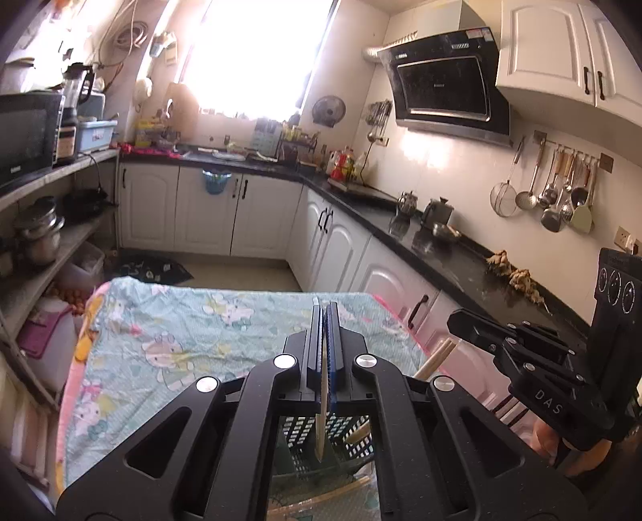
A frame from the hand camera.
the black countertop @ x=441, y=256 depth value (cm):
77.5
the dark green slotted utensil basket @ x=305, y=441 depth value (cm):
24.7
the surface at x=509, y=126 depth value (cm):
74.9
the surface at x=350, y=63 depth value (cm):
175.4
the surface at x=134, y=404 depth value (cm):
24.5
